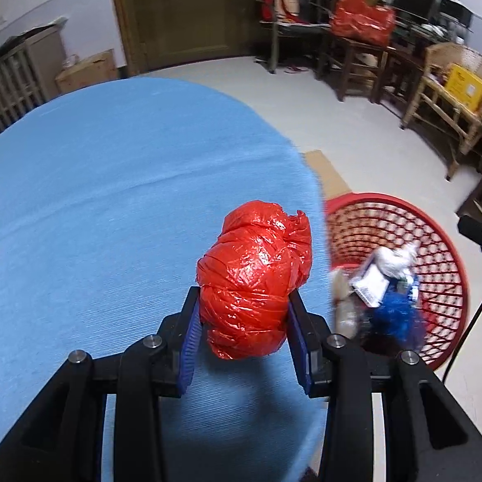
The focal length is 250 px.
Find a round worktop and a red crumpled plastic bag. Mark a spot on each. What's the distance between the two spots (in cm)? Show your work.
Round worktop: pixel (97, 193), depth ≈ 26.2 cm
Red crumpled plastic bag: pixel (256, 280), depth ≈ 9.9 cm
Gap in the image plane ≈ 18.2 cm
Depth gap = 26.2 - 9.9 = 16.3 cm
Distance = √(gap in the image plane² + depth gap²) = √(18.2² + 16.3²) = 24.4 cm
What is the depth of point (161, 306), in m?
0.180
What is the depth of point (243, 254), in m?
0.101
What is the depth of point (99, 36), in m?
1.564
